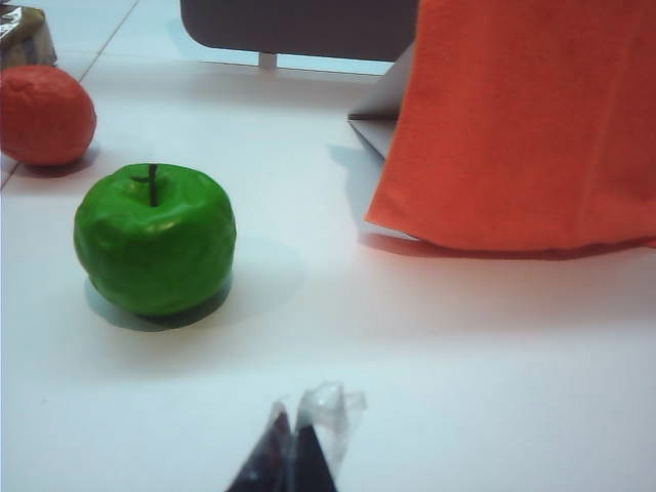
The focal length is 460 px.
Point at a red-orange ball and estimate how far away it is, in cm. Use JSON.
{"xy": [46, 108], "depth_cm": 32.0}
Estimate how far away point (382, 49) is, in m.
0.598
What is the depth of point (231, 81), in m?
0.548
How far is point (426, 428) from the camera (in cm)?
22.4
